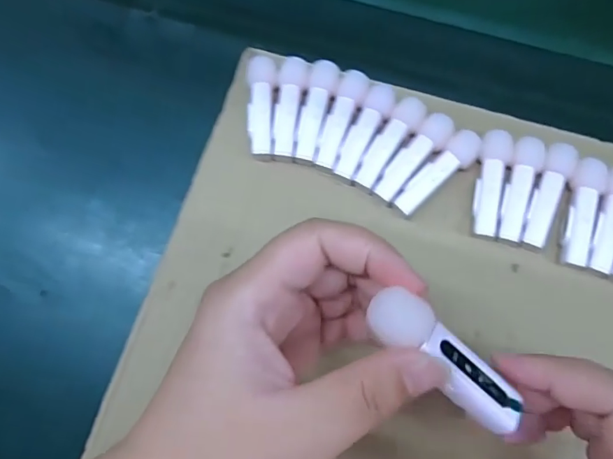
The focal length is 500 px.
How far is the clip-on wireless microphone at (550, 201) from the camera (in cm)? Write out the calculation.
Edges: (567, 144), (534, 247)
Real size across the line of sight: about 6.3 cm
Size in the image = sqrt((567 - 534)^2 + (247 - 144)^2) = 108 px
Depth = focal length * real size / size in the image = 500 * 6.3 / 108 = 29.2 cm
